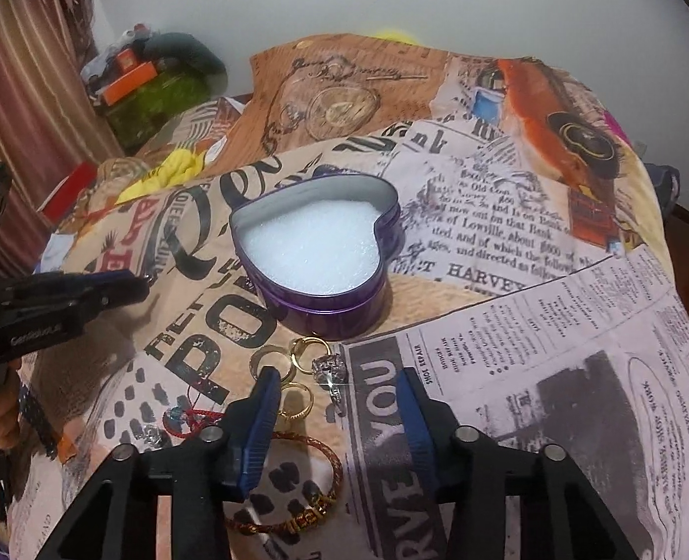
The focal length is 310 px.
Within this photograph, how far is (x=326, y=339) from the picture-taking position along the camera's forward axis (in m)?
0.15

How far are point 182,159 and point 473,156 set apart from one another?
0.54 metres

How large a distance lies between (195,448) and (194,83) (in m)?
1.80

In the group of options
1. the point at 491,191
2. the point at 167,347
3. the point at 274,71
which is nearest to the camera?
the point at 167,347

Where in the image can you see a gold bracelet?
(305,498)

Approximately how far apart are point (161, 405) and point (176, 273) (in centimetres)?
11.5

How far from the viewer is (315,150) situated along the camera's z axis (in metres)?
0.28

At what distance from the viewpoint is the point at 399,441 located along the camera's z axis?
11.1cm

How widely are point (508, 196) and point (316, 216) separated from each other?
13.8 cm

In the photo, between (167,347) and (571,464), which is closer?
(571,464)

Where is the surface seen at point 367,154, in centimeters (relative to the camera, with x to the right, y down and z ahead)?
(1.9, -10.0, 22.8)

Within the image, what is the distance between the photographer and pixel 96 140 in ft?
3.79

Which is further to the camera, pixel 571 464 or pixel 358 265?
pixel 358 265

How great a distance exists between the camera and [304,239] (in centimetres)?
16.7

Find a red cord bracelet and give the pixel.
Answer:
(191,417)

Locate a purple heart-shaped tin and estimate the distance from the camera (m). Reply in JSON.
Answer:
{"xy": [315, 256], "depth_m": 0.158}

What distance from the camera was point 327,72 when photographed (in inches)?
18.08

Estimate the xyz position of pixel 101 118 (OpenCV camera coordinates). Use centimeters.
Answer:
(-131.8, -93.0, 110.1)

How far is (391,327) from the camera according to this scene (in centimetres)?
15.3

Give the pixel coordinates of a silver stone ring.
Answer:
[330,370]

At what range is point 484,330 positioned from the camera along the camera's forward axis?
141 mm

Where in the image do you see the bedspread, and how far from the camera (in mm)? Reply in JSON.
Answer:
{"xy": [567, 370], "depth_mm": 116}
